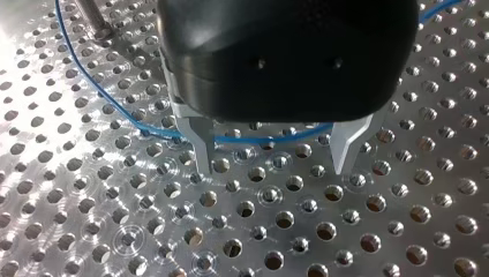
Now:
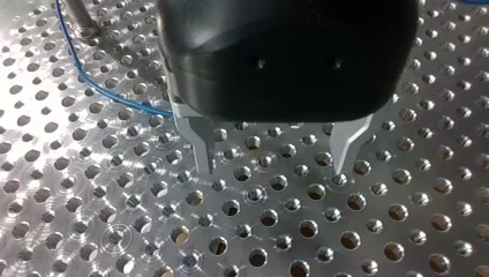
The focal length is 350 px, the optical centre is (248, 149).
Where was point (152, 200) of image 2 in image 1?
[165, 201]
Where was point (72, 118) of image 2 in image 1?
[85, 119]
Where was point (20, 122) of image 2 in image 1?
[33, 124]
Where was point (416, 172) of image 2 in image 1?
[438, 173]
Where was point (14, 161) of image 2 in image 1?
[27, 162]
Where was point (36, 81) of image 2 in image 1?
[49, 82]
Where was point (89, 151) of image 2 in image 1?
[102, 152]
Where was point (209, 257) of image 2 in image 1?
[223, 260]
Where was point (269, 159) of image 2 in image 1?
[284, 160]
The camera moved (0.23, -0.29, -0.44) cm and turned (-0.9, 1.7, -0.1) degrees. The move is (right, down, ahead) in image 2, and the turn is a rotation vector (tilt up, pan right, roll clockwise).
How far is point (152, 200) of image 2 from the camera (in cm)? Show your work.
Same point in image 1: (165, 201)
Lens distortion: small
With the camera's turn undone = (165, 201) rotated by (0.9, -1.7, 0.1) degrees = (154, 196)
Shift in y = 196 − 200 = -4 px, too small to triangulate
Estimated depth ≈ 18.5 cm
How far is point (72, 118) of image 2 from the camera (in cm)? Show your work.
Same point in image 1: (85, 119)
Lens distortion: small
With the camera's turn undone = (85, 119) rotated by (0.9, -1.7, 0.1) degrees = (72, 113)
Shift in y = 113 − 118 = -5 px, too small to triangulate
Estimated depth ≈ 21.5 cm
